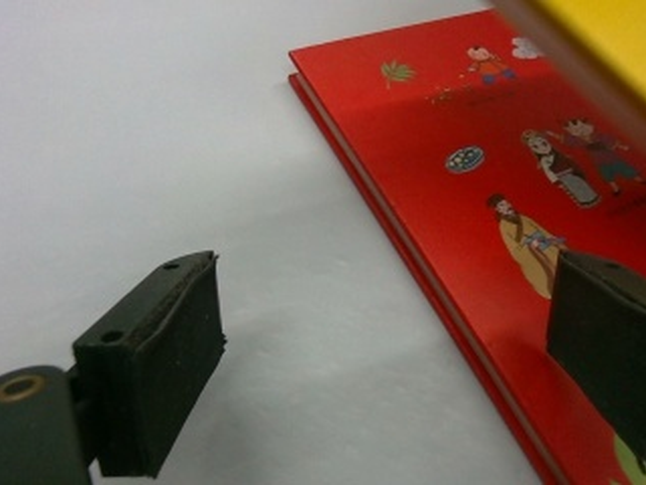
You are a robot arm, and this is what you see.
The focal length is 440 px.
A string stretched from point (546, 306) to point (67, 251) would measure 13.0 cm.
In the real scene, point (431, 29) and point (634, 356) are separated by 14.7 cm, point to point.
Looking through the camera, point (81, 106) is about 15.6 cm away.
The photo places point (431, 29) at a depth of 17.0 cm.
